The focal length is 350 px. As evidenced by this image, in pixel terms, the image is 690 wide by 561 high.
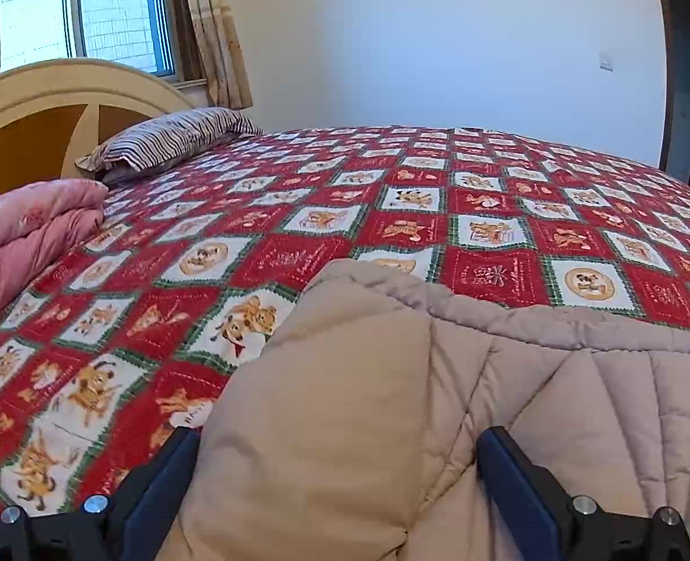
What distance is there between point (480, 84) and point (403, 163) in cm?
141.7

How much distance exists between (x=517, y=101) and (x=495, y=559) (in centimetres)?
203.7

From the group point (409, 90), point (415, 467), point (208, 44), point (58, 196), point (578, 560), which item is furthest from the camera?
point (409, 90)

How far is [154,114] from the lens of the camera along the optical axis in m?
1.154

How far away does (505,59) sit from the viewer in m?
1.454

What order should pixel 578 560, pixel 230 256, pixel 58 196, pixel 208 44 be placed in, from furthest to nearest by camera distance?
pixel 208 44 > pixel 58 196 > pixel 230 256 > pixel 578 560

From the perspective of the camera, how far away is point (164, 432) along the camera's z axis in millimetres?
172

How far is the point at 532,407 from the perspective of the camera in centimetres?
11.1

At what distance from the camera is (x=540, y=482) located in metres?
0.070

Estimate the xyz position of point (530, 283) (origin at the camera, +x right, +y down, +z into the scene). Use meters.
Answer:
(0.159, -0.002, 0.272)

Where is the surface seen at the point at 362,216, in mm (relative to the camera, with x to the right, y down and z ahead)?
(21, -77, 412)

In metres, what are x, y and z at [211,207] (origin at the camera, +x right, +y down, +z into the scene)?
(-0.204, -0.117, 0.508)

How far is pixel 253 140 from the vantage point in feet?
3.615

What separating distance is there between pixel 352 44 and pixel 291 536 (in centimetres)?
204.4

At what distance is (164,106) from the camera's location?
46.99 inches

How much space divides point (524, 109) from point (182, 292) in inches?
76.50

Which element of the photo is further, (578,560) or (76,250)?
(76,250)

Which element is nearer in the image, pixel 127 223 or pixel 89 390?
pixel 89 390

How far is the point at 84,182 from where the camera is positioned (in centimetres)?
51.9

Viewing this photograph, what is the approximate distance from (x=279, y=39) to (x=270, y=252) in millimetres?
1888

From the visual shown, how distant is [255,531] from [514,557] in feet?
0.228

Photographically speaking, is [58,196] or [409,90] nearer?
[58,196]

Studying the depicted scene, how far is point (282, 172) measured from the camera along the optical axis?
63.6 cm
